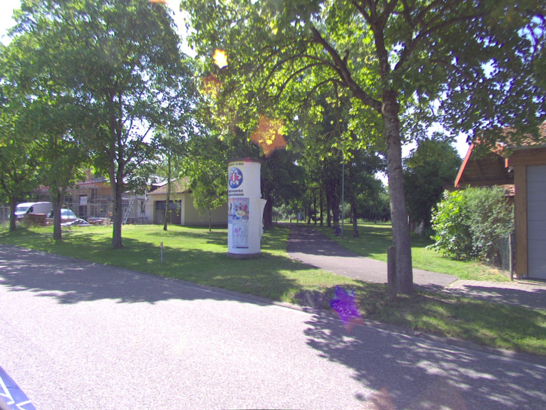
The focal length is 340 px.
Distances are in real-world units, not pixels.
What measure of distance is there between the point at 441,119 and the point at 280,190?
1699 cm

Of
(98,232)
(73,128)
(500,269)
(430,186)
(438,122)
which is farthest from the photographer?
(98,232)

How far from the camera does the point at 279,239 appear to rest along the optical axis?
2132 cm

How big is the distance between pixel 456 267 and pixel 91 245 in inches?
638

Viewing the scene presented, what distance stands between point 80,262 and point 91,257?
944 mm

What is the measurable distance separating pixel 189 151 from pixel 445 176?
14.8m

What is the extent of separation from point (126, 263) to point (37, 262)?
3094 mm

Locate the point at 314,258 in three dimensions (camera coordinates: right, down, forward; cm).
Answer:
(145, 185, 1206)

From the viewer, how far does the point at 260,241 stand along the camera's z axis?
11886 millimetres

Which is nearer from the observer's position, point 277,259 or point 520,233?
point 520,233

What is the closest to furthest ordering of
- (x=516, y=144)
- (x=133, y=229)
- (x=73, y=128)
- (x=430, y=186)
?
(x=516, y=144)
(x=73, y=128)
(x=430, y=186)
(x=133, y=229)

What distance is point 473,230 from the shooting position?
11.4 m

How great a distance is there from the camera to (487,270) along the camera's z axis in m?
9.29

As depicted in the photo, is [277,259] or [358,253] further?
[358,253]

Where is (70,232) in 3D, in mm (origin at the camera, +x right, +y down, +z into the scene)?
(-15319, 1987, 25357)

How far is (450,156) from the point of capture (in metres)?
8.32

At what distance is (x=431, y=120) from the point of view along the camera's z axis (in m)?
8.47

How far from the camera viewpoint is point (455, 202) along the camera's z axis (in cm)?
1175

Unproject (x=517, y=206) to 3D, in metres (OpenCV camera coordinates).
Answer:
(5.89, 0.02, 8.34)

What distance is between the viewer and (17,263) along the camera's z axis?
10.7 metres

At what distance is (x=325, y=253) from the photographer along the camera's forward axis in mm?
13903

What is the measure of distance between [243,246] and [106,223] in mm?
29380

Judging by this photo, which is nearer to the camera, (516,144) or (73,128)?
(516,144)
